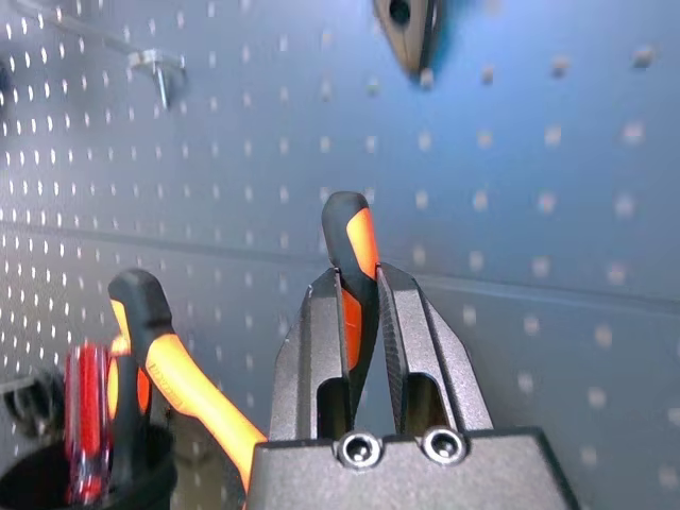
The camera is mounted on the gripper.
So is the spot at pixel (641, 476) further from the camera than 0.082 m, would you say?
Yes.
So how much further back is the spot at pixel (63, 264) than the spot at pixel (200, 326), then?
~0.061 m.
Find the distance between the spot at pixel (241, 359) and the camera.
~0.237 m.
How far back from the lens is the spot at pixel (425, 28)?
~0.156 m.
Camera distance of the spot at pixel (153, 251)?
~0.261 m.
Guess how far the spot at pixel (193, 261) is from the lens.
~0.245 m.
